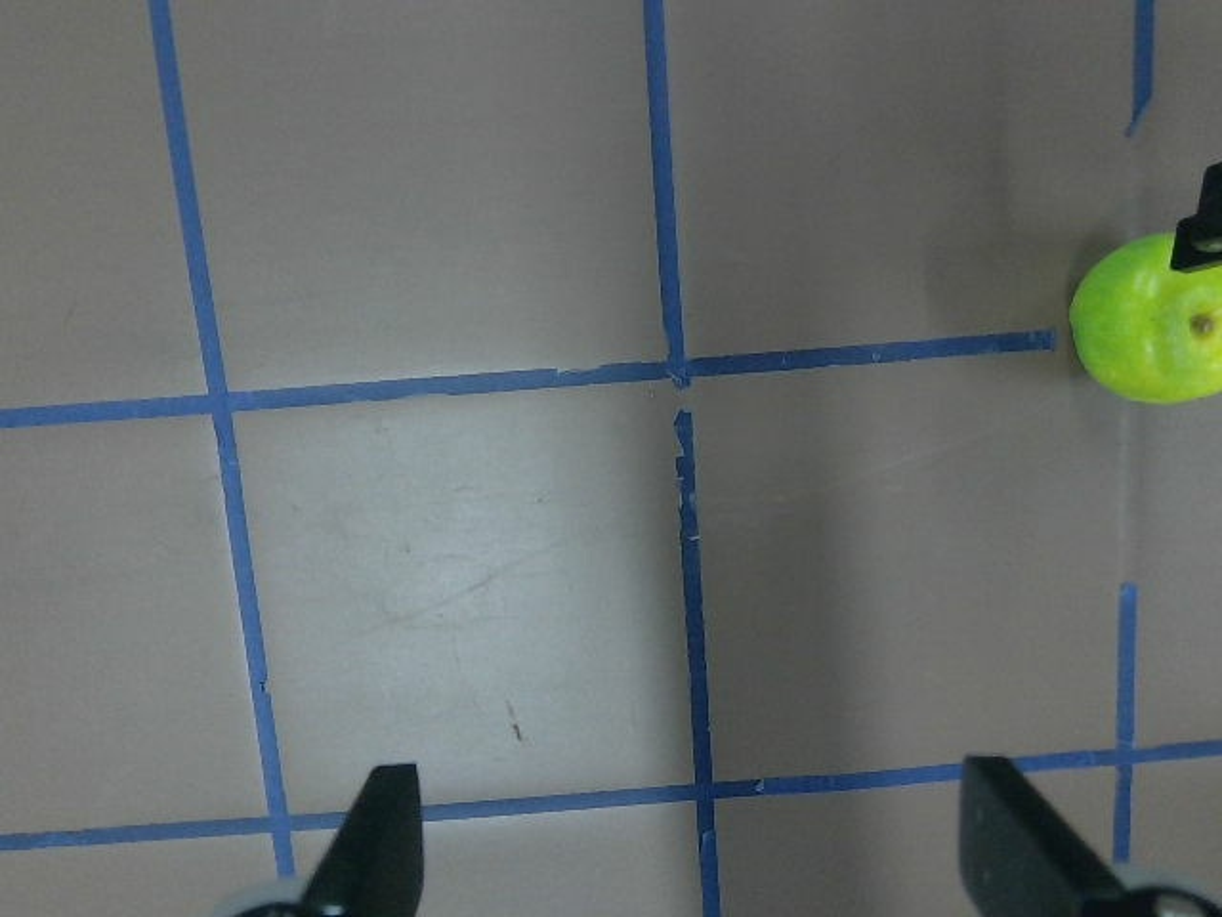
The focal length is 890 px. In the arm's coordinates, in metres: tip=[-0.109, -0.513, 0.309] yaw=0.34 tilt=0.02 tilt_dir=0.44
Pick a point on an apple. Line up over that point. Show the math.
Apple: pixel (1142, 319)
Where the gripper would land: (629, 504)
Error right in the picture: about 0.233 m
Error up in the picture: about 0.088 m
Picture right, in the arm's axes = (cos(yaw), sin(yaw)) = (cos(0.34), sin(0.34)) = (0.943, 0.333)
Picture up, in the arm's axes = (-sin(yaw), cos(yaw)) = (-0.333, 0.943)
Move = error right * picture right + error up * picture up = 0.233 * (0.943, 0.333) + 0.088 * (-0.333, 0.943) = (0.190, 0.161) m
Goal = tip + move = (-0.109, -0.513) + (0.190, 0.161) = (0.081, -0.352) m
Length of the move = sqrt(0.190^2 + 0.161^2) = 0.249 m
Lined up before moving (within 0.02 m)? 0.249 >= 0.02, so no
